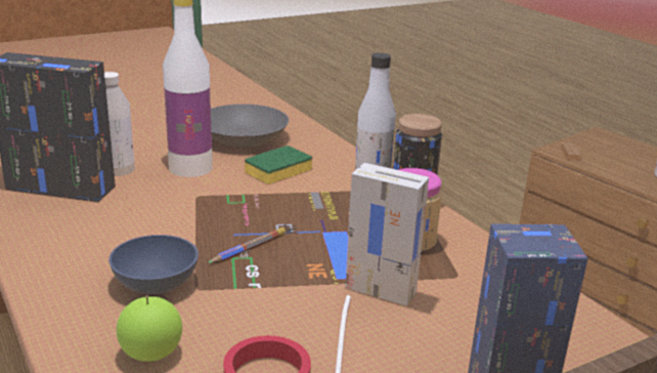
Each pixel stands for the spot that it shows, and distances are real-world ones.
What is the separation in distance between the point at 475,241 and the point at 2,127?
74.8 cm

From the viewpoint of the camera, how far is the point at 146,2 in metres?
2.178

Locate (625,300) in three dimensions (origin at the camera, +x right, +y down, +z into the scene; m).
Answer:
(0.778, 0.299, 1.991)

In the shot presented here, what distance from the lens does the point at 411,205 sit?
0.912 m

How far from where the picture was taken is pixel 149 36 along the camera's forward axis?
2.131m

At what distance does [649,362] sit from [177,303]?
56.7 centimetres

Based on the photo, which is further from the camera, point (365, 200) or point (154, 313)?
point (365, 200)

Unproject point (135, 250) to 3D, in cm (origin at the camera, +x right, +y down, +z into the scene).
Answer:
(-26.0, 8.6, 101.8)

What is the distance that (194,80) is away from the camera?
1233 millimetres

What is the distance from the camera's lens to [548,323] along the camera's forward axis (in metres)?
0.737

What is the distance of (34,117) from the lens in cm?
115.7

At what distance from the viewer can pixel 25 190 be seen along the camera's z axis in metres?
1.217

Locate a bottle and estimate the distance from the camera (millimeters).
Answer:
(187,96), 1240 millimeters

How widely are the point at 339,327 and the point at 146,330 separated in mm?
238

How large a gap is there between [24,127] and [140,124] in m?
0.362

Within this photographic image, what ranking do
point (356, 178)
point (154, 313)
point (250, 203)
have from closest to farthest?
point (154, 313), point (356, 178), point (250, 203)

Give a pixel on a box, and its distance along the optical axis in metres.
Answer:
[385, 233], 0.944 metres

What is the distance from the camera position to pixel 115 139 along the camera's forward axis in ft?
4.147

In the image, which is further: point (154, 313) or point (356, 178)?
point (356, 178)
